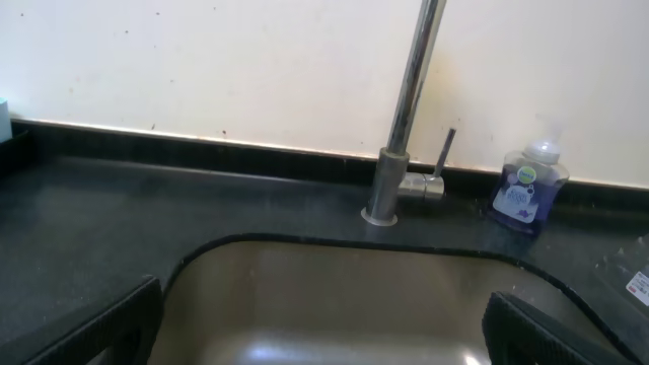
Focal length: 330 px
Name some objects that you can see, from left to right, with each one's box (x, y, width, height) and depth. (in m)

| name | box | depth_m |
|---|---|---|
| metal sink | [149, 242, 466, 123] | 0.324 |
| metal faucet | [361, 0, 94, 226] | 0.423 |
| purple soap bottle | [488, 139, 81, 96] | 0.466 |
| clear plastic package | [594, 235, 55, 84] | 0.382 |

